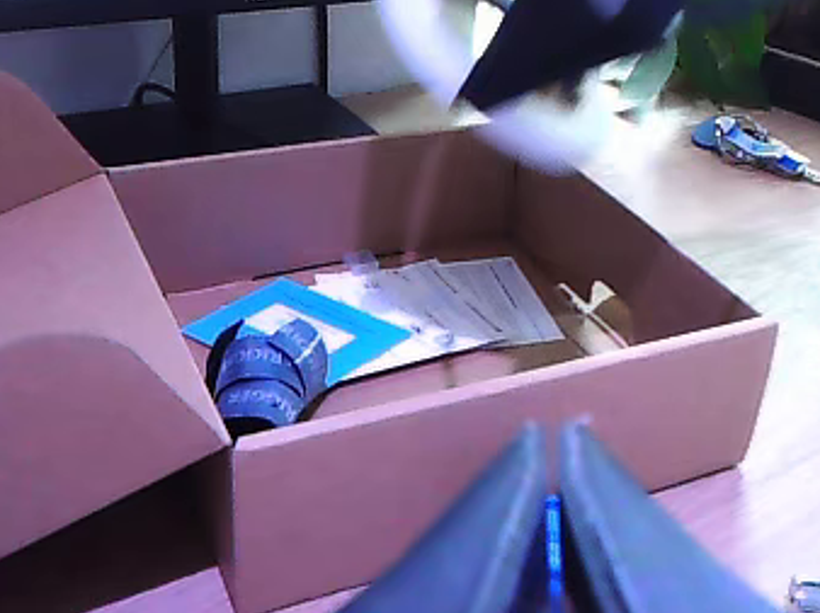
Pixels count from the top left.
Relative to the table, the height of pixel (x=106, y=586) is 0.0 cm.
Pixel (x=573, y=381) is 6.5 cm above the table.
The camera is 27.3 cm above the table.
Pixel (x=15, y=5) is 11.7 cm above the table.
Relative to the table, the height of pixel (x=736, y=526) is 0.0 cm.
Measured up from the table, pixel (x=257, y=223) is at 3.1 cm.
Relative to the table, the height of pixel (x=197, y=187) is 5.4 cm.
